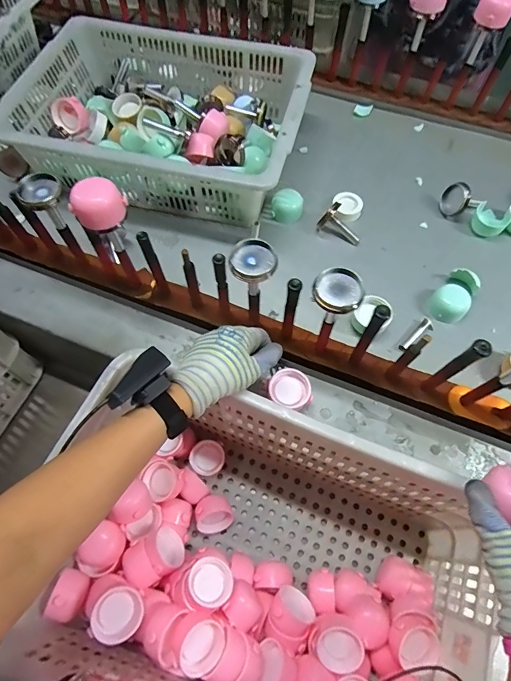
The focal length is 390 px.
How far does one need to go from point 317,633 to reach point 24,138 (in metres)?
0.857

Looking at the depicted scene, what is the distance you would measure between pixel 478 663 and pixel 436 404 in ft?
0.963

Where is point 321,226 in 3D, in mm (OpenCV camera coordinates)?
(115, -200, 692)

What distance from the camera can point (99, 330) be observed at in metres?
0.627

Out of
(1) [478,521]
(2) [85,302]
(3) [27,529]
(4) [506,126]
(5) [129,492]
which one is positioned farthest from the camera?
(4) [506,126]

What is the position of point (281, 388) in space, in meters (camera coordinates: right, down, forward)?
(0.038, 0.069, 0.562)

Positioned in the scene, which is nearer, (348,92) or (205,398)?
(205,398)

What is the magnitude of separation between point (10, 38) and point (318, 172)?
674 mm

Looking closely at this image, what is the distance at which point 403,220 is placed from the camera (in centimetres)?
73.0

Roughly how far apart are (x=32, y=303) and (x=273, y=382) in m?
0.424

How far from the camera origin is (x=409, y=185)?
763 mm

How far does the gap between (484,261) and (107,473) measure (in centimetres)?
69.0

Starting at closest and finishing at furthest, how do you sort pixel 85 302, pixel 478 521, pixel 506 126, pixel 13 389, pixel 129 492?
pixel 478 521, pixel 129 492, pixel 85 302, pixel 13 389, pixel 506 126

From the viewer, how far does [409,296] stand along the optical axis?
658mm

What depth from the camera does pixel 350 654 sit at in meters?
0.502

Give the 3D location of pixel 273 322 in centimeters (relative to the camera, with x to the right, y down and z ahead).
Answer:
(2.8, -2.7, 60.2)

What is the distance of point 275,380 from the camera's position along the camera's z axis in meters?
0.561

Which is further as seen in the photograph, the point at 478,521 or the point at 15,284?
the point at 15,284

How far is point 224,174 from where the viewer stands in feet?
2.008

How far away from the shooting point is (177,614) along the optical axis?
0.468 metres

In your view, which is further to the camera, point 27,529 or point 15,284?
point 15,284

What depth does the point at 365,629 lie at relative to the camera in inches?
20.22

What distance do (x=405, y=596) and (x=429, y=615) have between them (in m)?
0.035
